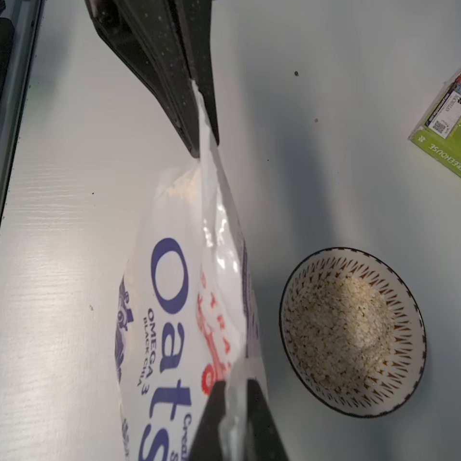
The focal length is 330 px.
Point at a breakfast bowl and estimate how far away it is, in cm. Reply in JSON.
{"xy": [406, 324], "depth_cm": 27.1}
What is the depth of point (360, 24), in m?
0.481
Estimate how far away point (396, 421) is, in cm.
27.4
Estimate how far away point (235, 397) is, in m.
0.075
